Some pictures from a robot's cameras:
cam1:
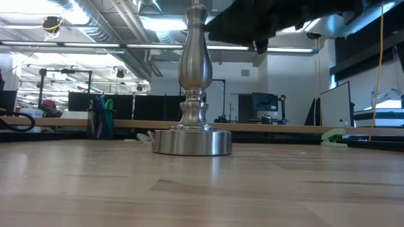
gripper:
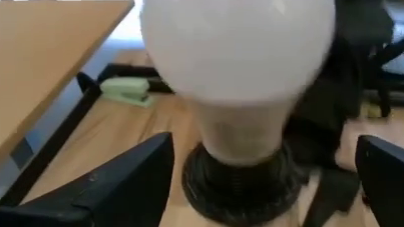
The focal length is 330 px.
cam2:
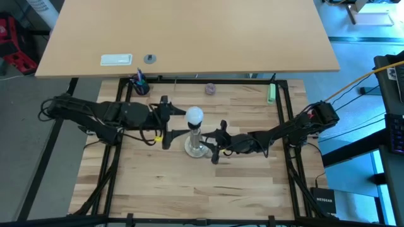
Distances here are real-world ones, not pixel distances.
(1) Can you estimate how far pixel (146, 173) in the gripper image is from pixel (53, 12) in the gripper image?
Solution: About 104.3 cm
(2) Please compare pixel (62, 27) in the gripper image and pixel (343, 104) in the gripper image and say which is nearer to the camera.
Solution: Pixel (343, 104) in the gripper image
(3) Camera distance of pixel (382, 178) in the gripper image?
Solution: About 8.6 cm
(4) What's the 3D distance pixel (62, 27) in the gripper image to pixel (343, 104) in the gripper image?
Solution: About 83.7 cm
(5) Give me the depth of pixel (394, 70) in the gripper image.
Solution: About 67.8 cm
